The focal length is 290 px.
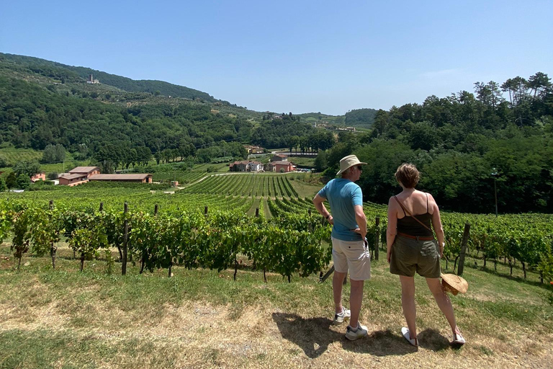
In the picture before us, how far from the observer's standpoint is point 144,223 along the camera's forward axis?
781 cm

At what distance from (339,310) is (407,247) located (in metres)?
1.26

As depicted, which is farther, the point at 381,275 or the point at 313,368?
the point at 381,275

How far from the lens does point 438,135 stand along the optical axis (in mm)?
66188

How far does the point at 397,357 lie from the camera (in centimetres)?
325

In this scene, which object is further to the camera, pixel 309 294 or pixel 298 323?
pixel 309 294

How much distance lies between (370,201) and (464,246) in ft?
173

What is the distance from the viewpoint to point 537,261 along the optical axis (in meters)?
12.0

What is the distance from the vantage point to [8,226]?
6277mm

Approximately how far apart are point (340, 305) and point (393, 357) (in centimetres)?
83

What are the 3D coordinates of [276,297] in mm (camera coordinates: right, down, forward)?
(5, 1708, 4453)

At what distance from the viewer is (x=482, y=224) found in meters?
18.6

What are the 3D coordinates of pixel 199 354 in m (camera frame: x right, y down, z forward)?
(-0.82, 1.82, 3.15)

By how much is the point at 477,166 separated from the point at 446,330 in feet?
168

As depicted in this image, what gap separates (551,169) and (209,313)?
53.1m

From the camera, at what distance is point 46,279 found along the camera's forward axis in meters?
4.66

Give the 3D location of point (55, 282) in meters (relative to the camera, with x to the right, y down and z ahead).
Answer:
(-3.42, 1.52, 4.56)

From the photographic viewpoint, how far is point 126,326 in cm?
364

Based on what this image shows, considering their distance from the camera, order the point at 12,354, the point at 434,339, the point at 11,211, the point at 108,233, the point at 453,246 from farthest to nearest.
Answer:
the point at 453,246, the point at 108,233, the point at 11,211, the point at 434,339, the point at 12,354

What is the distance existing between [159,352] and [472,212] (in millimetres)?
51057

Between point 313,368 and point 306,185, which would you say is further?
point 306,185

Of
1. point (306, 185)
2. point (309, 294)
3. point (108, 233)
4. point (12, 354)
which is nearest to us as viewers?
point (12, 354)

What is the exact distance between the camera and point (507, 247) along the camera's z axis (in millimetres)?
12836
